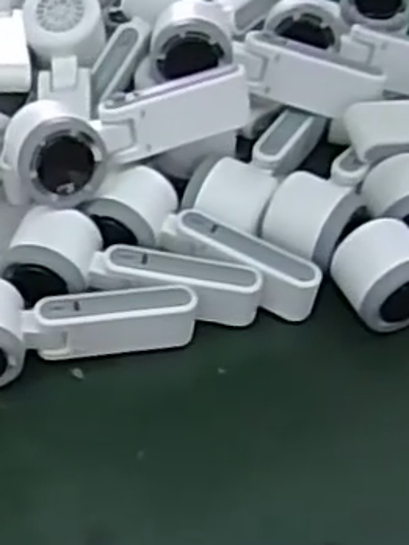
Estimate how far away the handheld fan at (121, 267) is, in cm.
63.0
